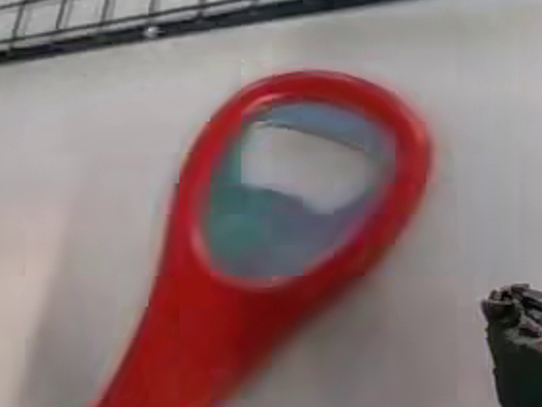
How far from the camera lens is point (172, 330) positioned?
0.443 feet

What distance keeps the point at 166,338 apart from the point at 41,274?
0.04 metres

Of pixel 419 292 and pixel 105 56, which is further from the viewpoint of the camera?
pixel 105 56

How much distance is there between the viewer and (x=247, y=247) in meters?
0.14

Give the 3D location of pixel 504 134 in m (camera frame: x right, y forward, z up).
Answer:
(0.040, 0.141, 0.012)

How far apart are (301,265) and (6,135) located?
83 mm

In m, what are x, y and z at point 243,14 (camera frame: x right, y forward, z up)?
(-0.006, 0.173, 0.042)

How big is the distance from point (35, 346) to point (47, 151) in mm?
48

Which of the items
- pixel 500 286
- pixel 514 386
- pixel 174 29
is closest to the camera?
pixel 514 386

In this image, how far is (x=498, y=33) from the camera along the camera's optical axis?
0.498 ft

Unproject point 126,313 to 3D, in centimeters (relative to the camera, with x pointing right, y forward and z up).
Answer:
(-2.7, 14.2, -2.1)

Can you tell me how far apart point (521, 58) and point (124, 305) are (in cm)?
8.6

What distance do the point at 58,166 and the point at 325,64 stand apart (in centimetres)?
6.1

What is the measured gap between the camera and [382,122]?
145 millimetres

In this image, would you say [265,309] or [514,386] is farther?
[265,309]

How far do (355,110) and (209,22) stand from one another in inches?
1.82

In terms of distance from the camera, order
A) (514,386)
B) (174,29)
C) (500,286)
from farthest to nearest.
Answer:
(174,29) → (500,286) → (514,386)

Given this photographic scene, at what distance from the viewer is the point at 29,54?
7.34 inches

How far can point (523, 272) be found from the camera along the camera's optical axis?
128 mm

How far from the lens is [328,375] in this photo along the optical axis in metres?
0.13

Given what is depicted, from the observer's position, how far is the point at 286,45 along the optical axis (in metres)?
0.16

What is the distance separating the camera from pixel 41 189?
0.17 meters

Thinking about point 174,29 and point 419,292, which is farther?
point 174,29
